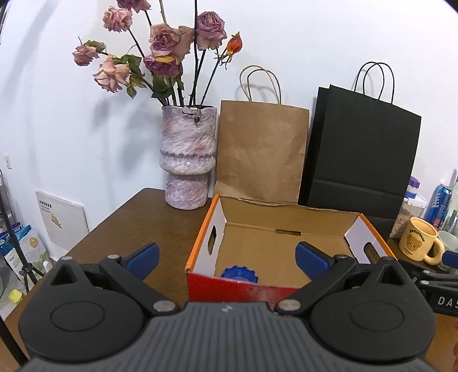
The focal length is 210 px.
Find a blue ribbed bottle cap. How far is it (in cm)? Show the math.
Position in the image: (236, 273)
Edges: (223, 270), (255, 275)
Span in the image = sqrt((255 - 223)^2 + (275 - 270)^2) = 32 px
True span ≈ 4.8 cm
Distance from the camera = focal length * true span / span in the image = 210 * 4.8 / 32 = 31.5 cm
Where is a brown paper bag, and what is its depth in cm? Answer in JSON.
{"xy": [261, 138], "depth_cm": 46.2}
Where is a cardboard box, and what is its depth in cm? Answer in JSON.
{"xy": [258, 237], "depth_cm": 43.2}
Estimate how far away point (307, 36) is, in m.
0.395
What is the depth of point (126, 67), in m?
0.327
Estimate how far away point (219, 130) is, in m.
0.491
